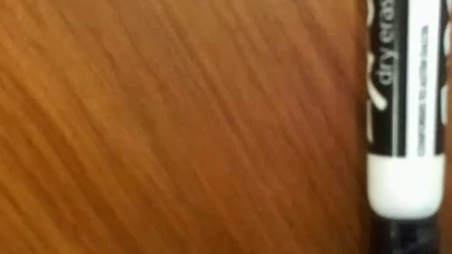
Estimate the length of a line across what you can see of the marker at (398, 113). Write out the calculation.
Actual span ≈ 1.8 cm
Opposite edges: (365, 113), (447, 114)
Span in pixels = √((447 - 365)² + (114 - 113)²) = 82 px
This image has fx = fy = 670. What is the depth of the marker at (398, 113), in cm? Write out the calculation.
Depth = focal length · actual span / span in pixels = 670 · 1.8 / 82 = 14.7 cm
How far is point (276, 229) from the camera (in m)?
0.167
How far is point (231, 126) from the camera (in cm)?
16.1
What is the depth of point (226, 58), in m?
0.157
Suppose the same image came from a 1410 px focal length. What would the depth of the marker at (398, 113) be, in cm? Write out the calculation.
Depth = focal length · actual span / span in pixels = 1410 · 1.8 / 82 = 31.0 cm
